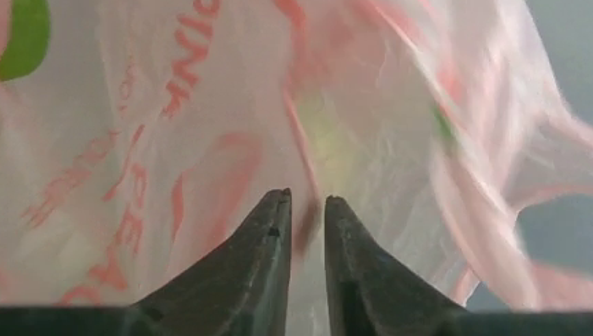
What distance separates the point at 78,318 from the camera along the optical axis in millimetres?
34

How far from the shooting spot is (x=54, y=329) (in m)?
0.034

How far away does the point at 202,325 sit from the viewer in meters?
0.070

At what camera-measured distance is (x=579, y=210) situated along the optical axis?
2.078 ft

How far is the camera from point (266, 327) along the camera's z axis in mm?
93

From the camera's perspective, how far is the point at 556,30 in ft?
1.934

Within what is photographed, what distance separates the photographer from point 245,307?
7.8cm
